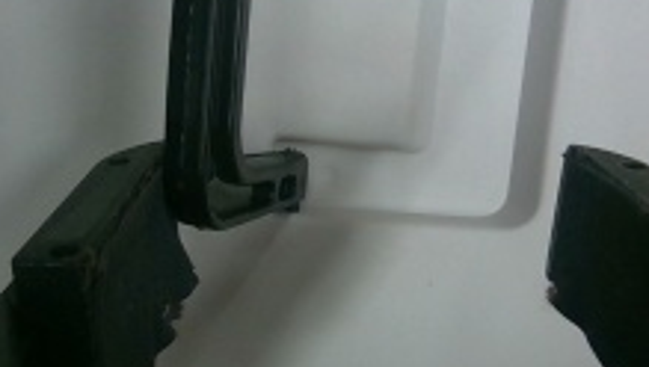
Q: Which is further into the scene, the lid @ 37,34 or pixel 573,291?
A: lid @ 37,34
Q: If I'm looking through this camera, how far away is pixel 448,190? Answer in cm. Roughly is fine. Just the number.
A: 14
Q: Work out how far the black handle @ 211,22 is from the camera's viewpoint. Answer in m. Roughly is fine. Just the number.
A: 0.07
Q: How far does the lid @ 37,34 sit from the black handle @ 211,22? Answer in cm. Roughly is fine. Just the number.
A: 7
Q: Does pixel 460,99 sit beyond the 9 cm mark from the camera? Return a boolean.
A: true
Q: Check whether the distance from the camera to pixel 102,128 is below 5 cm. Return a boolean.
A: false
